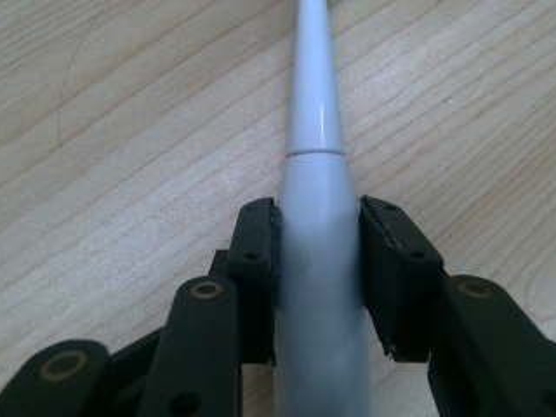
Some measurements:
What's the as-the-crow-flies distance from the surface at 509,315 to the grey handle at 318,252? (in inches) Answer in JSON.
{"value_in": 1.5}
Length of the straight line joining the surface at 254,209 and the surface at 59,324? (in inches) Answer in JSON.
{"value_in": 2.7}
How much farther off is the surface at 32,317 than the surface at 296,303? (in inches) Answer in JSON.
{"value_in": 1.0}
Distance of the grey handle at 318,252 from the lens? (in inches) Answer in JSON.
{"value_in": 3.3}
Of the surface at 509,315 and the surface at 284,226, is the latter farther from the camera? Answer in JSON.
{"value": true}
Find the real distance, not the image one, between the surface at 284,226 and the surface at 296,303. (in inches) Answer in JSON.
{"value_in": 0.7}
